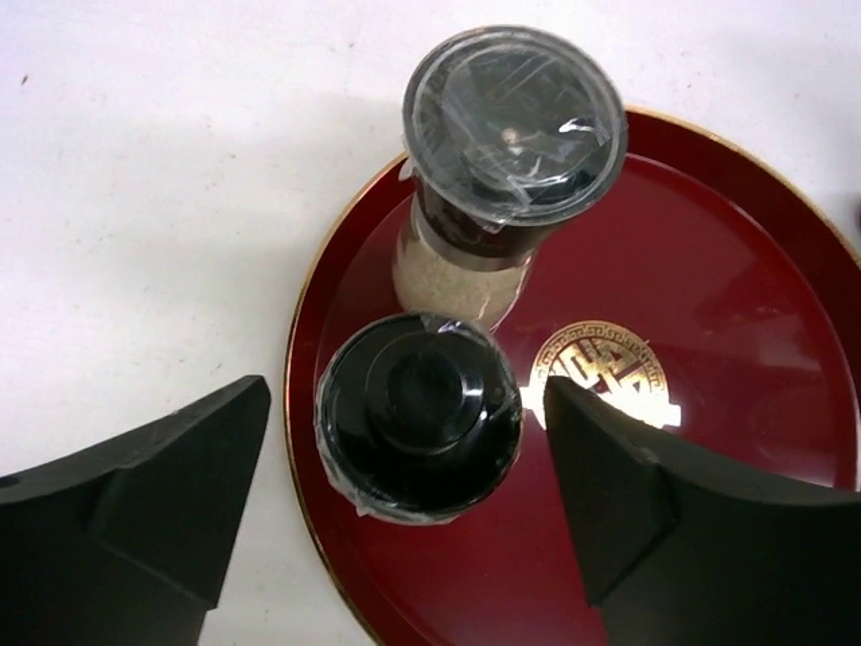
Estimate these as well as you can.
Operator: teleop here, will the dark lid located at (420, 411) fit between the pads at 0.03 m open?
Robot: No.
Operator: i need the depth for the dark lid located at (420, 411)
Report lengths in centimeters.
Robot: About 10.8 cm.
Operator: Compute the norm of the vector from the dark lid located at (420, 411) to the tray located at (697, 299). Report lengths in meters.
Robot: About 0.229 m.
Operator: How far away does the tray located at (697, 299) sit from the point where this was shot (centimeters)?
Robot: About 27.9 cm.
